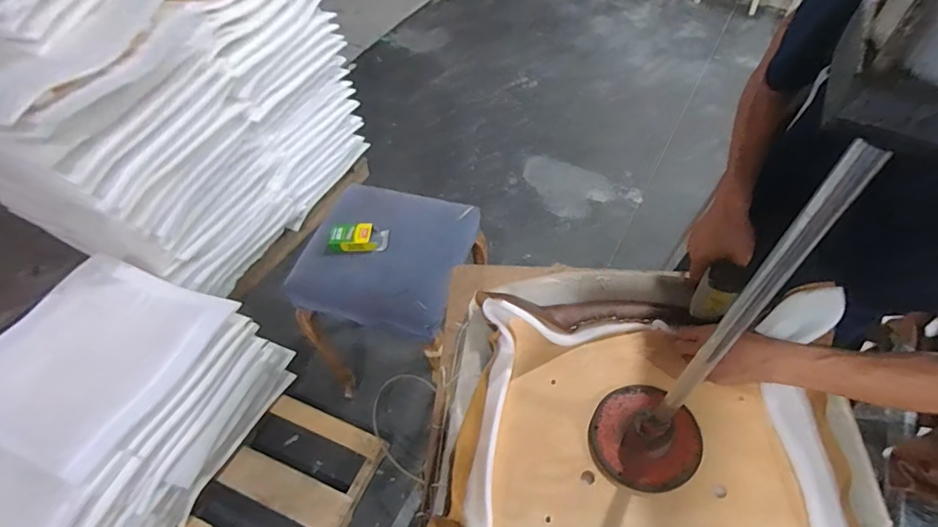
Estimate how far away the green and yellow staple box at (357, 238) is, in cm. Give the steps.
Edge pixels: (328, 239), (388, 239)
Real span: about 16.9 cm
Span in pixels = 388 - 328 = 60 px
Focal length: about 480 px
Distance from the camera = focal length * real span / span in pixels = 480 * 16.9 / 60 = 135.2 cm
